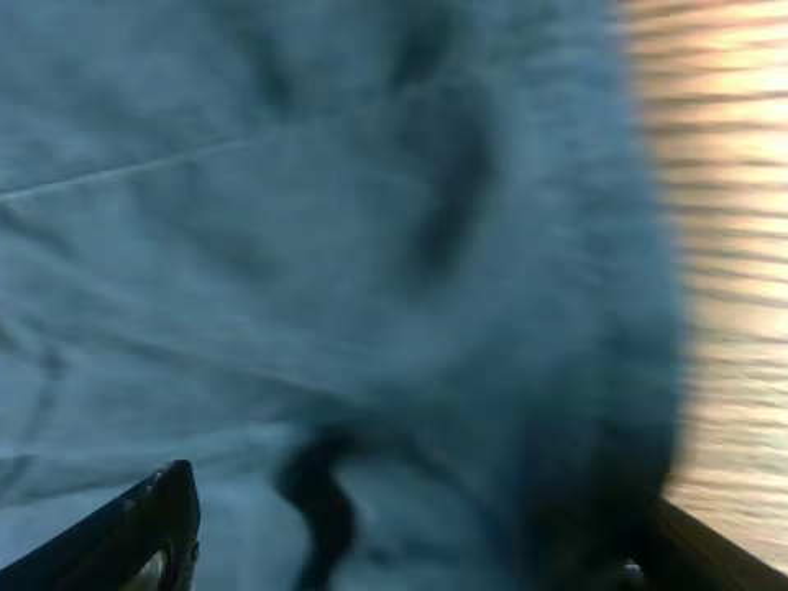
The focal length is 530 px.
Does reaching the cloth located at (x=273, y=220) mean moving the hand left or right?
left
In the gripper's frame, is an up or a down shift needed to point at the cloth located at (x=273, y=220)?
up
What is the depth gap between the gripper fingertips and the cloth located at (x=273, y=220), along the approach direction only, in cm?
2.2
